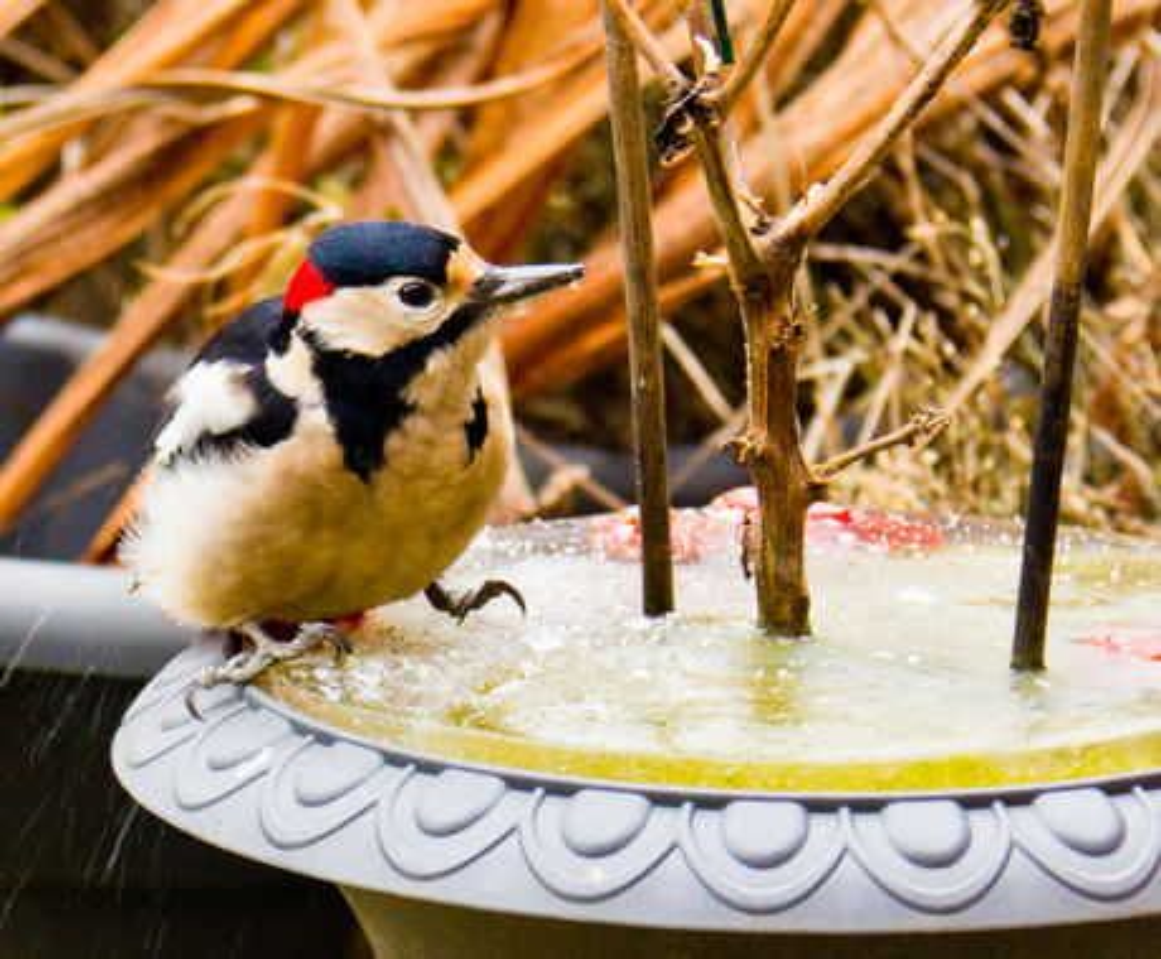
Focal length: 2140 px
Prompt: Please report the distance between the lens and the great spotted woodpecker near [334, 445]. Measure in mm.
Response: 415 millimetres

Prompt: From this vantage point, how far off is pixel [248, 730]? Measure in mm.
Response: 366 millimetres

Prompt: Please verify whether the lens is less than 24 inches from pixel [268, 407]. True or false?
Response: true

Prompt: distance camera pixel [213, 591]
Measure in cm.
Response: 42.7 centimetres

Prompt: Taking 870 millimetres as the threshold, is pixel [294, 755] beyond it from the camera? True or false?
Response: false

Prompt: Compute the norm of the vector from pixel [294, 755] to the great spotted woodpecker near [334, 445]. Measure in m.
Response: 0.079 metres

